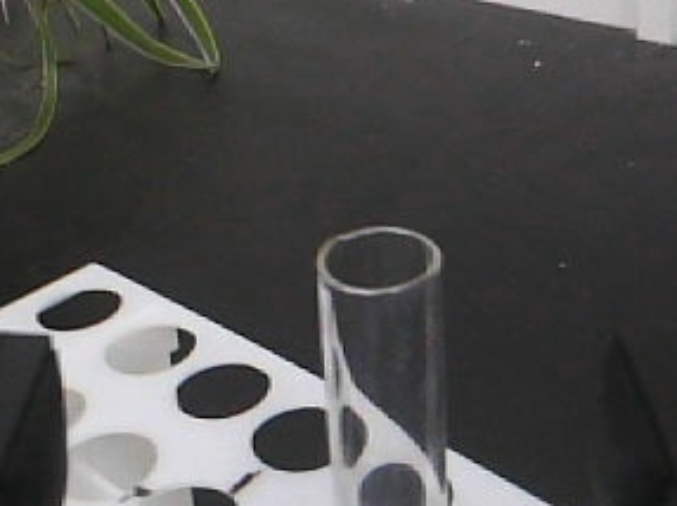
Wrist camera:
**Question:** whats closer to the camera the surface at (233, 178) or the surface at (72, 325)
**Answer:** the surface at (72, 325)

**Question:** whats closer to the camera the surface at (107, 289) or the surface at (588, 294)
**Answer:** the surface at (107, 289)

**Question:** whats closer to the camera the surface at (235, 185) or the surface at (391, 275)
**Answer:** the surface at (391, 275)

**Question:** Give me the depth of the surface at (630, 202). Roughly is fine. Say it as you would aloud.
**Answer:** five hundred sixty millimetres

